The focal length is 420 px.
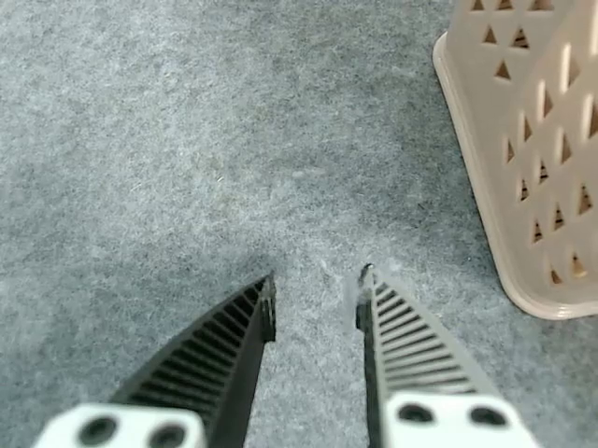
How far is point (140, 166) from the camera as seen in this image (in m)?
0.204

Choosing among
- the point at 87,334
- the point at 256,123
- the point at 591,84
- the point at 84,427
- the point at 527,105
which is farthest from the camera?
the point at 256,123

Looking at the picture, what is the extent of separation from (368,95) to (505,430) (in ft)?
0.542

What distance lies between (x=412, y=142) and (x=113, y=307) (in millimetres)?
152

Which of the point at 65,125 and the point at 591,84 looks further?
the point at 65,125

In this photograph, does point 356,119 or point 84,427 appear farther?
point 356,119

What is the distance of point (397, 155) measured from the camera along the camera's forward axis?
19.3cm

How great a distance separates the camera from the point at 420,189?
0.613 ft

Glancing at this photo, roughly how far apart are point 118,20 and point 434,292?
0.712 feet

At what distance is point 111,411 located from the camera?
7.7cm

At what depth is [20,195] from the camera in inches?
8.10

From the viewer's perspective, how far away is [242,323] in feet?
0.376

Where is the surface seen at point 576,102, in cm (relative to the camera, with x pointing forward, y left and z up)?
(10.8, -7.1, 3.1)

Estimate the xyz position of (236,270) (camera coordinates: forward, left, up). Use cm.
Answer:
(18.4, 2.7, -2.1)

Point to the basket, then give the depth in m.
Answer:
(533,159), 0.136 m

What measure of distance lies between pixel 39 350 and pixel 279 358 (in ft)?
0.341

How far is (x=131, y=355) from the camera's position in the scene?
0.582 ft

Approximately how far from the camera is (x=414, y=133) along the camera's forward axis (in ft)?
0.641
